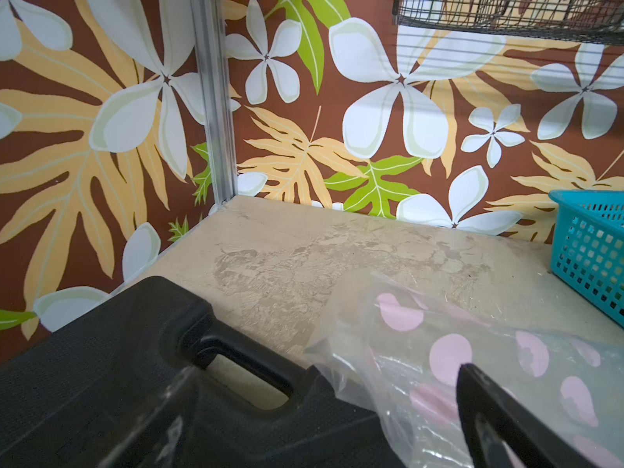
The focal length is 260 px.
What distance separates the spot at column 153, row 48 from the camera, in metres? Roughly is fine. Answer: 0.36 metres
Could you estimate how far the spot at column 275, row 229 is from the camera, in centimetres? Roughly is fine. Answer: 44 centimetres
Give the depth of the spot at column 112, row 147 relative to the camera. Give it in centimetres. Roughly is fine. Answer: 33 centimetres
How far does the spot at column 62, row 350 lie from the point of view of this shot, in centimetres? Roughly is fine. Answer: 17 centimetres
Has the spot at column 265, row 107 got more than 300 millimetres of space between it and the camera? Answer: yes
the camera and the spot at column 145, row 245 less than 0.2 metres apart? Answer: no
